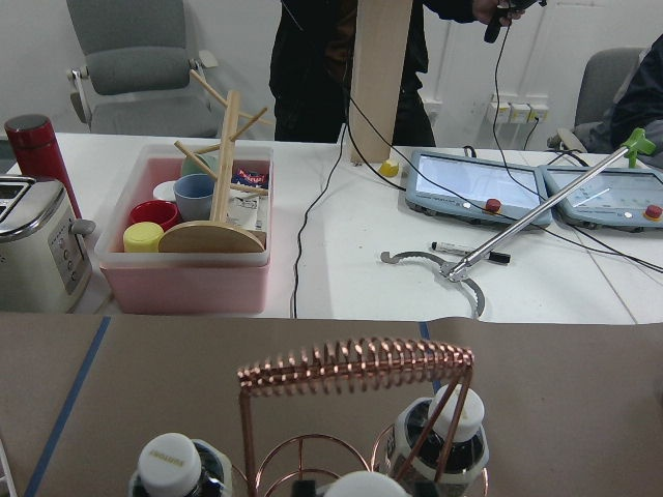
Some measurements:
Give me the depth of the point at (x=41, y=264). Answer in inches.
24.9 inches.
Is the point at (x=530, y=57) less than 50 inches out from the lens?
No.
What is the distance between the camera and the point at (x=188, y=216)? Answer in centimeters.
78.6 centimeters.
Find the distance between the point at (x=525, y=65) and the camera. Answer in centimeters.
238.3 centimeters.
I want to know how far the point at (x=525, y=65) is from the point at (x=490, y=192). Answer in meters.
1.689 meters.
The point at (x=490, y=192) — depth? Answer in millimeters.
1028 millimeters.
